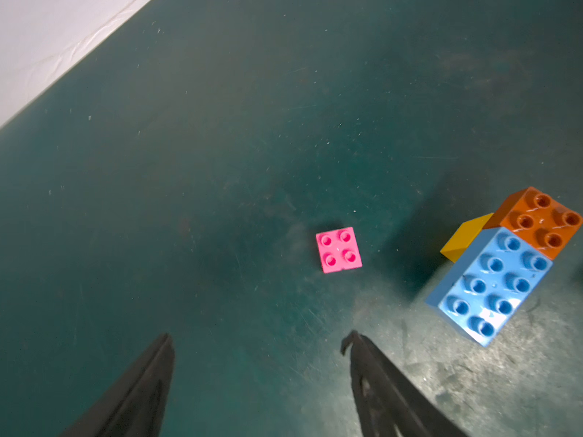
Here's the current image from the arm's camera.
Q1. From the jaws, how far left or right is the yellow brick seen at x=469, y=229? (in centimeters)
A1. right 15.6 cm

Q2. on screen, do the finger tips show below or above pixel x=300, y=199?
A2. below

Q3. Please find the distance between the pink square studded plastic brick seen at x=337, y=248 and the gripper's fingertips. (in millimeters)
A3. 130 mm

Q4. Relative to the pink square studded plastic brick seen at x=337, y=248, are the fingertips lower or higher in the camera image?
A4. lower

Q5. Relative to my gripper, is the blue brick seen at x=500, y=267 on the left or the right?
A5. right

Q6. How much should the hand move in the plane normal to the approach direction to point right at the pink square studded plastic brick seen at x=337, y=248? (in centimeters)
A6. right 6.5 cm and down 2.9 cm

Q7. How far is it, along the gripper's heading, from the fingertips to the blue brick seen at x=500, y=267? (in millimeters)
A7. 52 mm

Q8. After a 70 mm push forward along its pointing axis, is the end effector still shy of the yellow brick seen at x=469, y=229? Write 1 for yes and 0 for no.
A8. 1

